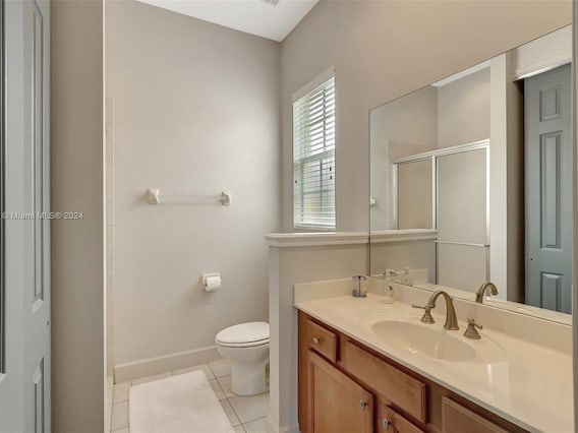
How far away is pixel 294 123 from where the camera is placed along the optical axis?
2792 mm

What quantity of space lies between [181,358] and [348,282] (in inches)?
64.4

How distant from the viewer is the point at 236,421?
1891 millimetres

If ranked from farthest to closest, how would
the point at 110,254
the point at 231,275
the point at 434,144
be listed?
the point at 231,275, the point at 110,254, the point at 434,144

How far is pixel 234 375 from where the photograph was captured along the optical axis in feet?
7.18

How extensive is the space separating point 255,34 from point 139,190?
178cm

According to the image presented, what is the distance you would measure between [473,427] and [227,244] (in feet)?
7.16

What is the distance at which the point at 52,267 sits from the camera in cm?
110

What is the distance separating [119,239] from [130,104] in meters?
1.05

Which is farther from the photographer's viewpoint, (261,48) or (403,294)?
(261,48)

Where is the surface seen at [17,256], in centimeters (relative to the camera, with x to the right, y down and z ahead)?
(-64, 9, 71)

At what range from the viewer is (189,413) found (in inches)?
76.7

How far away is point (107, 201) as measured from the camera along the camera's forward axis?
2196mm

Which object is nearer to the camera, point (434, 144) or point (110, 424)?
point (434, 144)

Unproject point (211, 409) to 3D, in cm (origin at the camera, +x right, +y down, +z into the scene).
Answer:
(-51, 126, 200)

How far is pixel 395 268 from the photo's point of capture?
1.74 meters

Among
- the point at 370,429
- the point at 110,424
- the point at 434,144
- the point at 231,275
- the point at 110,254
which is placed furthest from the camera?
the point at 231,275

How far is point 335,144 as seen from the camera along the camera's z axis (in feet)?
7.45

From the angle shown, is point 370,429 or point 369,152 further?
point 369,152

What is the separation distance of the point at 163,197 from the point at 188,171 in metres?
0.31

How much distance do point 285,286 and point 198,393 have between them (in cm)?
121

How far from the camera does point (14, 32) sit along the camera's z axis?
2.37 ft

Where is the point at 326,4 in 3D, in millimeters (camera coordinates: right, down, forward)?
(271, -1572, 2286)
